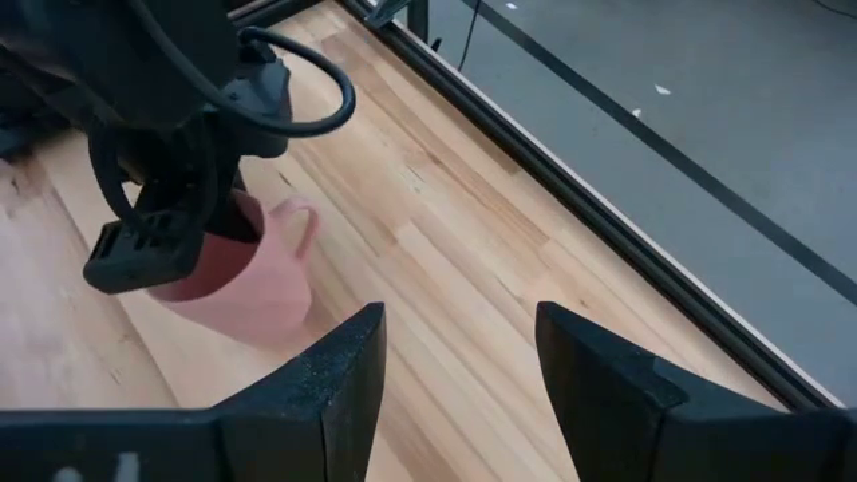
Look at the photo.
Is the pink mug at pixel (248, 284) positioned less than 4.8 in from the arm's fingertips? Return a boolean. Answer: False
